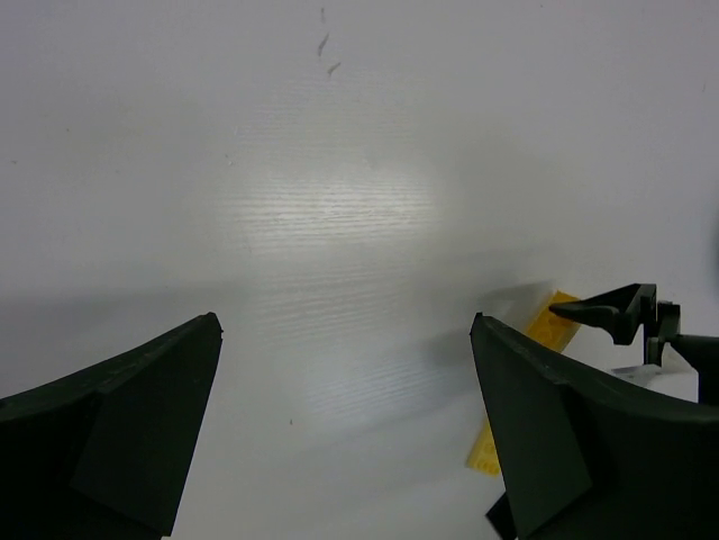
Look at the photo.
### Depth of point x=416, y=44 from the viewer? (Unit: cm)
34.2 cm

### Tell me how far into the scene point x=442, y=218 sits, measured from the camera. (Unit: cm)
36.6 cm

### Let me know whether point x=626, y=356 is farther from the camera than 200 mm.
Yes

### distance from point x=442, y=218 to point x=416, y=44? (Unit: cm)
13.8 cm

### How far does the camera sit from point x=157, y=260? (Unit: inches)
10.9 in

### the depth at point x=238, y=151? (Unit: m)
0.292 m

